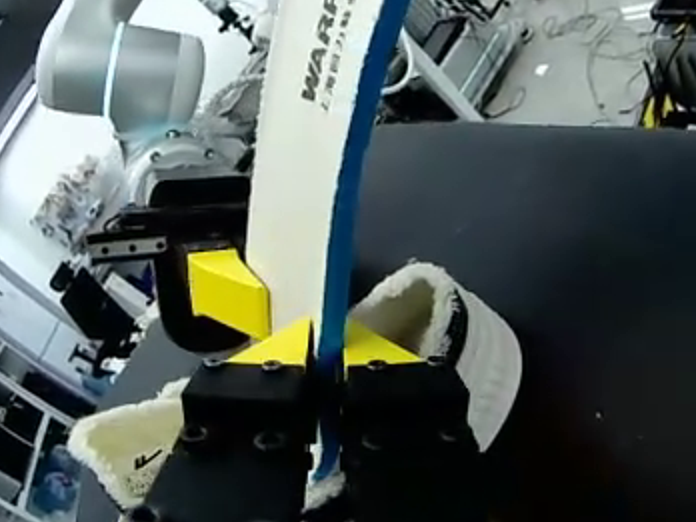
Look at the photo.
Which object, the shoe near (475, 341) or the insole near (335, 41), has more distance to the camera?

That's the shoe.

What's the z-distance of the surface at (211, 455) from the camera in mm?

About 70 millimeters from the camera.

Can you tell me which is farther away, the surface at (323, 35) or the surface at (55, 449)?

The surface at (55, 449) is the more distant one.

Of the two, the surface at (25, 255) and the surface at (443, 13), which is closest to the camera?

Going with the surface at (443, 13).

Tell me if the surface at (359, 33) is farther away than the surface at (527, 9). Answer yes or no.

no

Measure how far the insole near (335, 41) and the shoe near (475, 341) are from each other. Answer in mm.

They're about 95 millimeters apart.

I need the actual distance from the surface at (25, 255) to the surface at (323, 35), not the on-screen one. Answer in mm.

About 5017 millimeters apart.

